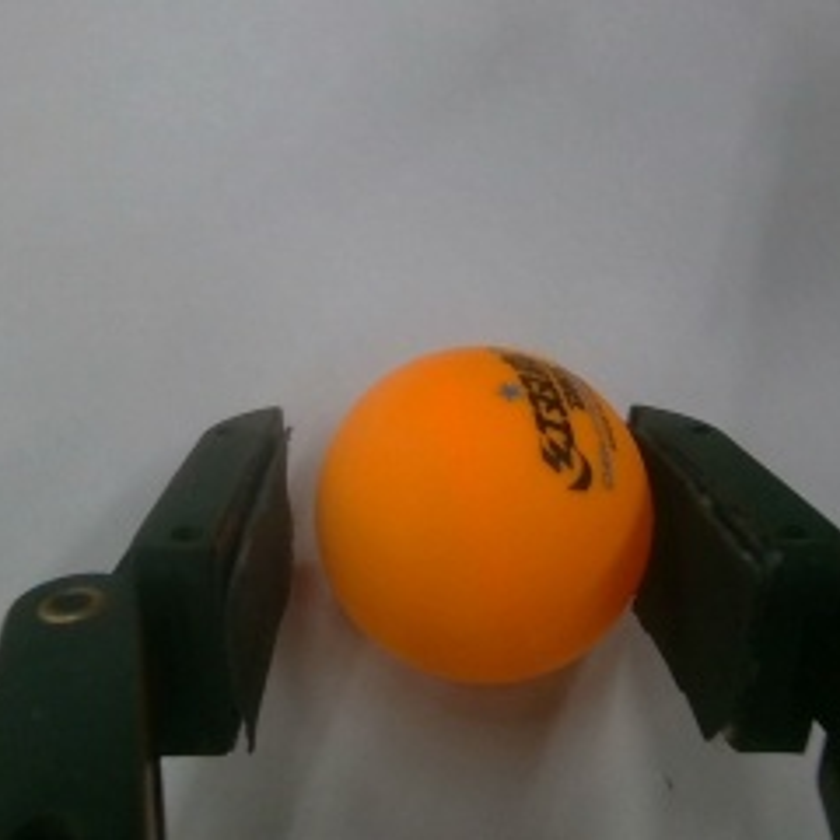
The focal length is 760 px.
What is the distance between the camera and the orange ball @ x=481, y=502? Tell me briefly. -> Measured from the camera, the orange ball @ x=481, y=502 is 6.6cm away.
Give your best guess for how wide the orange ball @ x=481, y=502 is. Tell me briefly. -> To grasp the orange ball @ x=481, y=502, the gripper must open about 3.2cm.
